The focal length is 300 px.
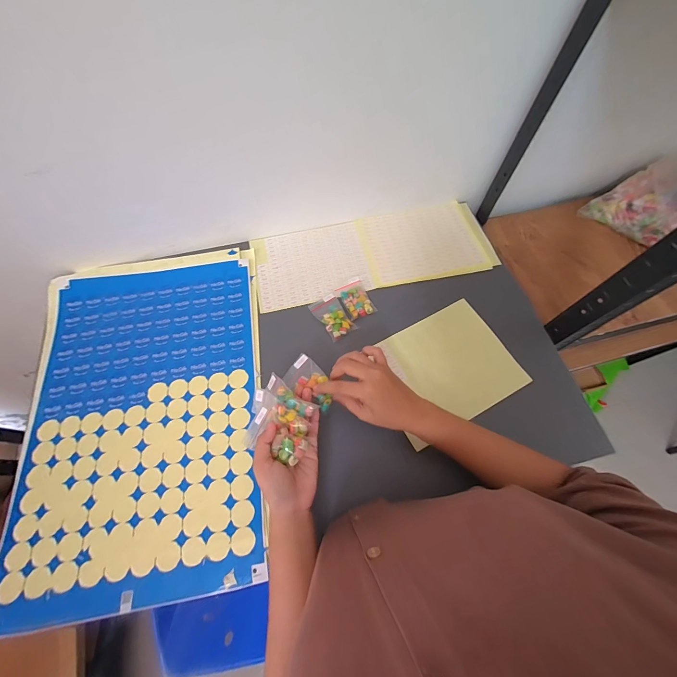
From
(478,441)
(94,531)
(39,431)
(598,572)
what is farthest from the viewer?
(39,431)

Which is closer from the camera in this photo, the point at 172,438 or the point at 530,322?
the point at 172,438

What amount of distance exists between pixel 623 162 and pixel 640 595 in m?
0.89

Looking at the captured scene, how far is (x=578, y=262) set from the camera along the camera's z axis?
59.0 centimetres

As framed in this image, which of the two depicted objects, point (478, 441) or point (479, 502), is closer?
point (479, 502)

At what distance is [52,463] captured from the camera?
1.360 feet

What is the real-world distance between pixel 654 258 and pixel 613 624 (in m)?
0.36

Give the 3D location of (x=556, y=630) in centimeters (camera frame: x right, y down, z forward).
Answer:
(11.8, 15.8, 16.2)

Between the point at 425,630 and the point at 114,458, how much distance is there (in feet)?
1.42

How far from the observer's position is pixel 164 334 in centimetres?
49.1

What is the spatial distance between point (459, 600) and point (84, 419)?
0.51 metres

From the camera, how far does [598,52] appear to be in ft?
1.89

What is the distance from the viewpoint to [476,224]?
1.935ft

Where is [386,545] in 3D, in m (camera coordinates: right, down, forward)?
(0.040, 0.171, 0.247)

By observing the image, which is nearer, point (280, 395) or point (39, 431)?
point (280, 395)

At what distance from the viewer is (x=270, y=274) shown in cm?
54.1

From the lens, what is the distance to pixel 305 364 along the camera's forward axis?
1.297 feet

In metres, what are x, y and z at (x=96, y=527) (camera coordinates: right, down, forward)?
(-0.307, 0.239, 0.379)

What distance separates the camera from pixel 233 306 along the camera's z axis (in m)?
0.51

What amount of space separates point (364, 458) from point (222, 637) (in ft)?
2.68

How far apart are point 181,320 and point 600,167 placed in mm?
1010

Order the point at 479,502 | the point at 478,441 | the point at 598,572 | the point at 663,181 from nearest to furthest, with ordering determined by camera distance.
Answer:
the point at 598,572, the point at 479,502, the point at 478,441, the point at 663,181

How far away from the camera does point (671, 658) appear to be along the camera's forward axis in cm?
13.6
